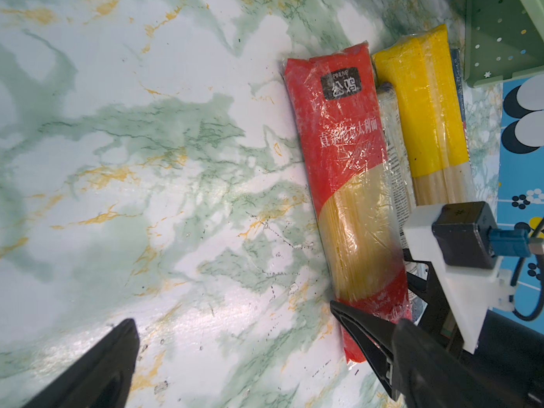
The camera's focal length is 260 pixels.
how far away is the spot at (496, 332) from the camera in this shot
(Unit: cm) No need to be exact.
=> 20cm.
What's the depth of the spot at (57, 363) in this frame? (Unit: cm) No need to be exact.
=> 15cm.
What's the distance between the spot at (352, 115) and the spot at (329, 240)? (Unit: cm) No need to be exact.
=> 10cm.
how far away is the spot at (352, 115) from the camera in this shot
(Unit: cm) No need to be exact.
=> 22cm.
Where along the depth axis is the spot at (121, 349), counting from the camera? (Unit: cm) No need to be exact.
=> 9cm.
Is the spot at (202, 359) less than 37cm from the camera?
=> Yes.
